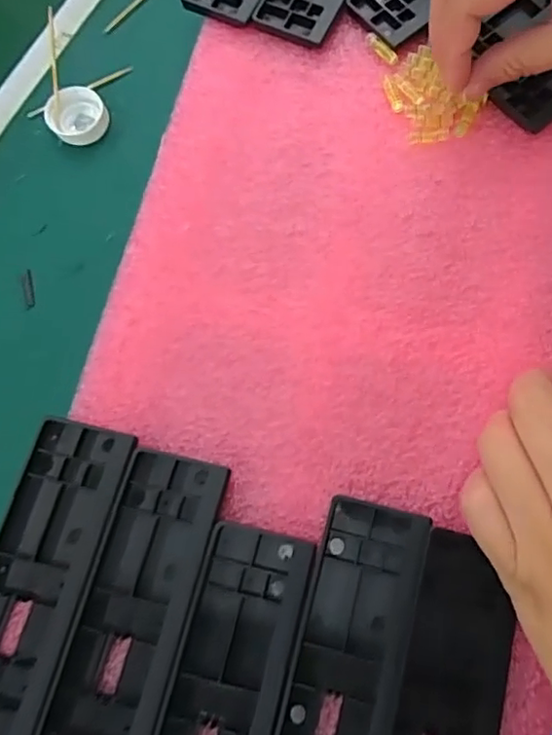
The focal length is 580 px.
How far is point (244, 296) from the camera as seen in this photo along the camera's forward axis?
27.9 centimetres

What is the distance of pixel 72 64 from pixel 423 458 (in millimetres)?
291

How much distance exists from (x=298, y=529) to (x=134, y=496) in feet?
0.228

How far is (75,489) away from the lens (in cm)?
26.9

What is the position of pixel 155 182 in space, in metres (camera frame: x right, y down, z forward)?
(-0.057, -0.098, 0.296)

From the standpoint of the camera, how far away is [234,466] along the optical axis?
266mm

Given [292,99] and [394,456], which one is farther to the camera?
[292,99]

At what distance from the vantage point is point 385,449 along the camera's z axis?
256 mm

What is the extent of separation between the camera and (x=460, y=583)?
23.5 cm

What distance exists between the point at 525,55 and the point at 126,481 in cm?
25.7

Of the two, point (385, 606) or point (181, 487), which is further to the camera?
point (181, 487)

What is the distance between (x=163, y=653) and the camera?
0.826ft

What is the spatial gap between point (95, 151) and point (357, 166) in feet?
0.490

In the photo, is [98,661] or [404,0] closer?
[98,661]

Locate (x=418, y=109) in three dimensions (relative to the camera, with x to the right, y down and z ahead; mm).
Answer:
(76, -137, 278)

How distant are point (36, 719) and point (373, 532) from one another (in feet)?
0.468

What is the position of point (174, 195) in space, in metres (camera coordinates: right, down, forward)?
(-0.047, -0.091, 0.293)

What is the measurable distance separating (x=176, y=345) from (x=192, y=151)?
0.102 m

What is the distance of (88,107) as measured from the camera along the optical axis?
33.0 cm

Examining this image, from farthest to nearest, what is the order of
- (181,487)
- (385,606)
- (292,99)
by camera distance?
1. (292,99)
2. (181,487)
3. (385,606)

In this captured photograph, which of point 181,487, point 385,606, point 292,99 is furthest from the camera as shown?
point 292,99

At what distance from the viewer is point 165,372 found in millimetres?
278

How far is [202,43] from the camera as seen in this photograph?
12.14 inches
